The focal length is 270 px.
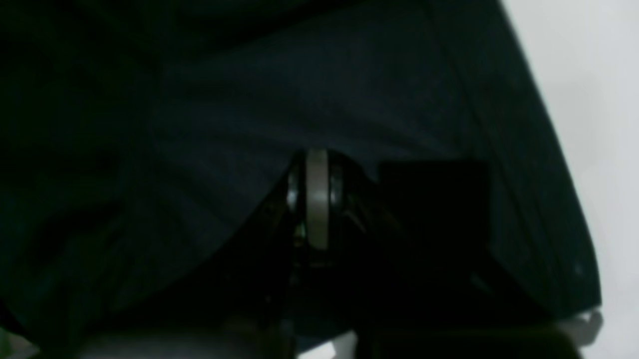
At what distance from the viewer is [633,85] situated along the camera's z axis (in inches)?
3.64

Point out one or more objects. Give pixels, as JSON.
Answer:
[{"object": "t-shirt", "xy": [299, 89]}]
